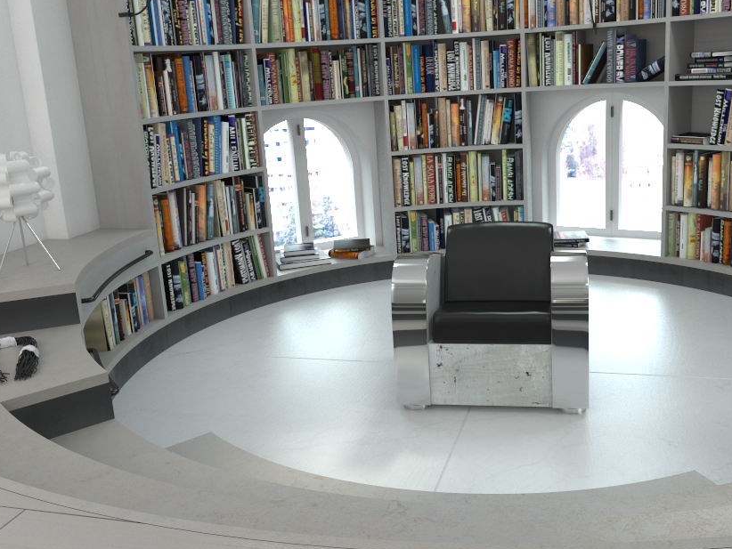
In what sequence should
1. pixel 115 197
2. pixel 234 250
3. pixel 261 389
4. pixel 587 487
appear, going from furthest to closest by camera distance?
pixel 234 250 → pixel 115 197 → pixel 261 389 → pixel 587 487

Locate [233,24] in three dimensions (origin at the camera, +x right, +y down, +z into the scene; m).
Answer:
(-0.81, -1.53, 4.81)

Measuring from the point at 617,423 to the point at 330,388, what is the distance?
1325 mm

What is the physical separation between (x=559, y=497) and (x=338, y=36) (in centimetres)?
368

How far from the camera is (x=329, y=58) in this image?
523cm

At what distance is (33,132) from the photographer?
4.09 metres

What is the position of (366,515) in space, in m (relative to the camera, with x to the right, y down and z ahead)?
(0.00, 0.53, 1.76)

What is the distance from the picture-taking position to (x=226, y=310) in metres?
4.96

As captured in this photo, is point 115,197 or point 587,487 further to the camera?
point 115,197

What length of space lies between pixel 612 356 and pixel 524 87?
2.13 metres

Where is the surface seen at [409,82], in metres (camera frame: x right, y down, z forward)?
(0.30, -1.32, 5.38)

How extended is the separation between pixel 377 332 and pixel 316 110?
1.84 meters

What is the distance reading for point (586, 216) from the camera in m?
28.1

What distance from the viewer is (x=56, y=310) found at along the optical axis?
327cm

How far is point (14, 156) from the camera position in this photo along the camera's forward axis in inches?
134

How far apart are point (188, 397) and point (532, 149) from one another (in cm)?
316

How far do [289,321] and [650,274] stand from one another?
2.37 metres

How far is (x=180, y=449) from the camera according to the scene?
114 inches

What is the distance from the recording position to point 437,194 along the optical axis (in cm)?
555

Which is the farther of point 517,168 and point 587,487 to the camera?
point 517,168

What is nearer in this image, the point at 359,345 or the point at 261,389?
the point at 261,389

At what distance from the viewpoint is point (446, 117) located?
17.9ft

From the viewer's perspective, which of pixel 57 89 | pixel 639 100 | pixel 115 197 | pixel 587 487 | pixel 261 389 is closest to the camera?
pixel 587 487
